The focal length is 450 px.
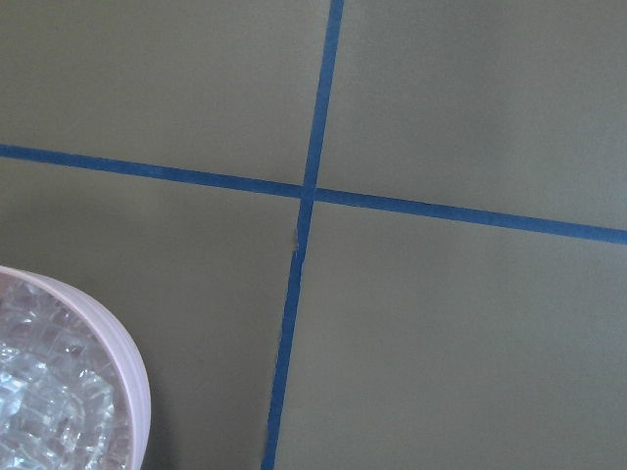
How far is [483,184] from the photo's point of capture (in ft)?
1.12

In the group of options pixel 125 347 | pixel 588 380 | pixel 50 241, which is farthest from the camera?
pixel 50 241

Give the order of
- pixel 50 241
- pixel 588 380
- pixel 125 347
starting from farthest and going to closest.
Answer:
pixel 50 241 > pixel 588 380 > pixel 125 347

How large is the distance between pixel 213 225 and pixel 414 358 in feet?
0.61

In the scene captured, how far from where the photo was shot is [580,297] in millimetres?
337

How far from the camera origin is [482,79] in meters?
0.34

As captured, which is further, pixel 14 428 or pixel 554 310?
pixel 554 310

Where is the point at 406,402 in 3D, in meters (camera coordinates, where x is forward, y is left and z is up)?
(0.342, -0.069, -0.128)

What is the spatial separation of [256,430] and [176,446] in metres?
0.06

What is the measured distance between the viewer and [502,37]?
343 mm

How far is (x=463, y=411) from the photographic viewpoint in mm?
339

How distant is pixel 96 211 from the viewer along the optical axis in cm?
35.7

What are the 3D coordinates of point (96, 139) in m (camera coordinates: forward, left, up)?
(0.358, 0.172, 0.074)

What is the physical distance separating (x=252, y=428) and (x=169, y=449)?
67 millimetres

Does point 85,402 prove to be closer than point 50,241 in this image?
Yes

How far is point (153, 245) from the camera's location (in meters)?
0.35

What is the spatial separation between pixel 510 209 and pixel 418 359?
0.436ft

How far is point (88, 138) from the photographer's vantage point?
0.36 m

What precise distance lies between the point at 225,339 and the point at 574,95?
32.2 cm

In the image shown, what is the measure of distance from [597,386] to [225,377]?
27.8cm

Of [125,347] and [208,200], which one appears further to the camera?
[208,200]

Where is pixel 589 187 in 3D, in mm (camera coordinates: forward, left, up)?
(338, -205, 34)

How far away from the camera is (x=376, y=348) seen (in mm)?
344
